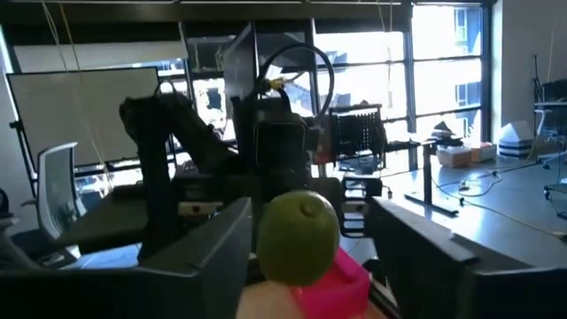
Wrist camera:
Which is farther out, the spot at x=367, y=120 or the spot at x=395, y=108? spot at x=395, y=108
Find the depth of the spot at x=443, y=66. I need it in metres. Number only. 4.77
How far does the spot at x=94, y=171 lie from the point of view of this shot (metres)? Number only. 2.77
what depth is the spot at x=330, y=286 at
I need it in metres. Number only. 0.55
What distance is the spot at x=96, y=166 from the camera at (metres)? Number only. 2.56
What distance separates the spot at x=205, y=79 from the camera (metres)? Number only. 3.48
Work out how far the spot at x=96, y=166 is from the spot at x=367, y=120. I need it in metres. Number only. 2.45
